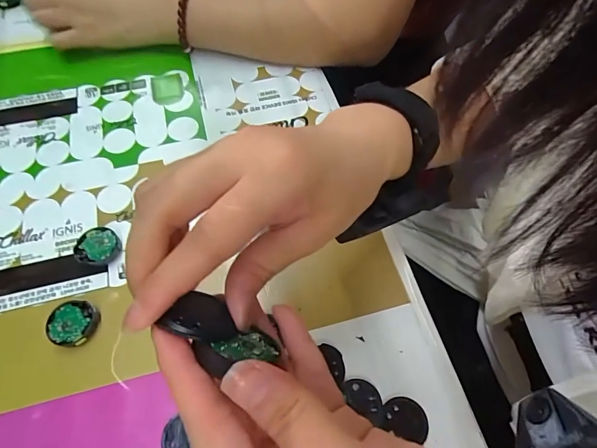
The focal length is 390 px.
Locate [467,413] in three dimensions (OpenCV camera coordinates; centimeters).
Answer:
(10.5, 11.8, 24.5)

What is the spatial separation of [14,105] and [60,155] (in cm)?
8.3

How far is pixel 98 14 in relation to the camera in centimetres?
37.1

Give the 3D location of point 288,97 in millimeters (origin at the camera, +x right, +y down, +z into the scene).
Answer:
(-10, -121, 375)

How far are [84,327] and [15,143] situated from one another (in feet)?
0.644

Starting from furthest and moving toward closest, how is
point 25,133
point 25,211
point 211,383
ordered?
point 25,133 > point 25,211 > point 211,383

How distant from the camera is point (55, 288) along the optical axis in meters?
0.285

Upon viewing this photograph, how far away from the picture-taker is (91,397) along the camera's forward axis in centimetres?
25.2

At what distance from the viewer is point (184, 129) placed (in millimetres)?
354

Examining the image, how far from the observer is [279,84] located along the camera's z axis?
0.383 meters

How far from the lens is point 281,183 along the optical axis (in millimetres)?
134

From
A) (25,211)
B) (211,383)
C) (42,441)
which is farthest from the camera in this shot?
(25,211)

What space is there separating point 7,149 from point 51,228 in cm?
9.8

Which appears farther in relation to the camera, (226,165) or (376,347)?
(376,347)

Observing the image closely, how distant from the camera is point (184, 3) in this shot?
36.2 cm

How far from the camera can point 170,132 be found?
353 mm

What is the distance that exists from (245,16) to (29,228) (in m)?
0.264

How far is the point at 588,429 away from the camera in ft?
0.468

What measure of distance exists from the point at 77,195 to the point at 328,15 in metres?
0.274

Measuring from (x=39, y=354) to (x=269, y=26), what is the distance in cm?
32.9

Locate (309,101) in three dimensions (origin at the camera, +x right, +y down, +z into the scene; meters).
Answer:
(0.010, -0.117, 0.373)

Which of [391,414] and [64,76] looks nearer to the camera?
[391,414]
